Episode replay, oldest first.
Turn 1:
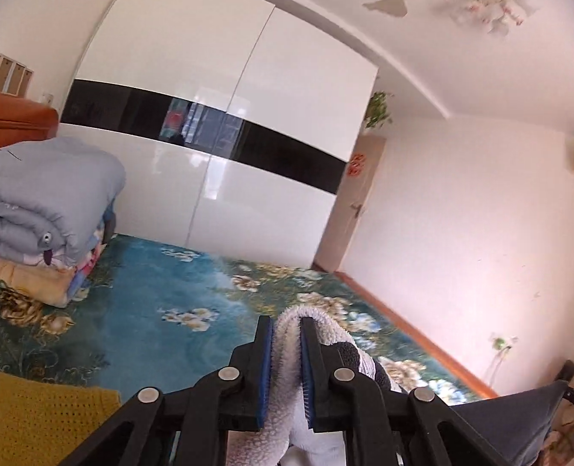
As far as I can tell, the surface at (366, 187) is 3.2 meters from the camera.
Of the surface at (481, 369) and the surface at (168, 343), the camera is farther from the surface at (481, 369).
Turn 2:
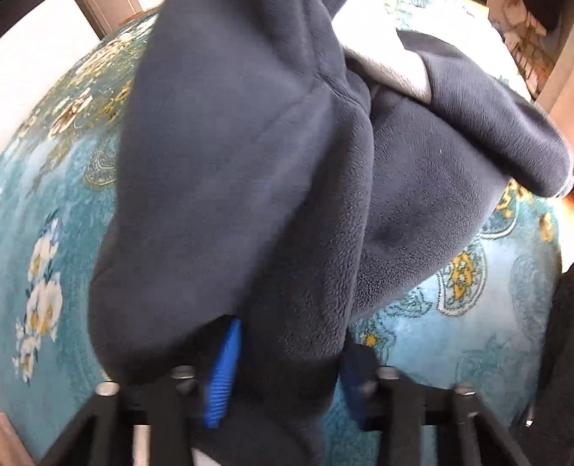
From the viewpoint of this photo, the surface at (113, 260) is 0.1 meters away.
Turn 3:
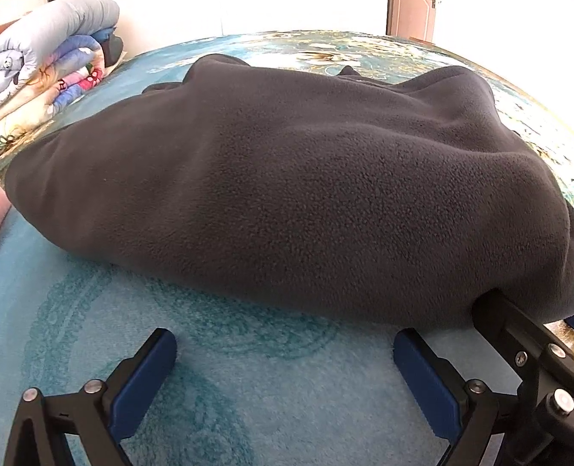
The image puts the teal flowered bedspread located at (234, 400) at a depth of 0.1 meters.
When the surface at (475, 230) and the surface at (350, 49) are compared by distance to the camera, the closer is the surface at (475, 230).
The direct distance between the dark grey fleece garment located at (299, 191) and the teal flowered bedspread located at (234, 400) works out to 0.1 meters.
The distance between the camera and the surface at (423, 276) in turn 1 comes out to 2.4 meters.
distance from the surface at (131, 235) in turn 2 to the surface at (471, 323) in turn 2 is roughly 0.2 meters
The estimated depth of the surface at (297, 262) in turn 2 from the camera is 0.1 meters.
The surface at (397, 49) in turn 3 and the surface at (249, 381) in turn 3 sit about 0.9 meters from each other.
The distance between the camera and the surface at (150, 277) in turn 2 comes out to 0.1 meters.
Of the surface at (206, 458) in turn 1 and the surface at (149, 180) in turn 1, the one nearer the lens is the surface at (206, 458) in turn 1.
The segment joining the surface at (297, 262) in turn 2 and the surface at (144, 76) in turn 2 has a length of 0.1 meters.
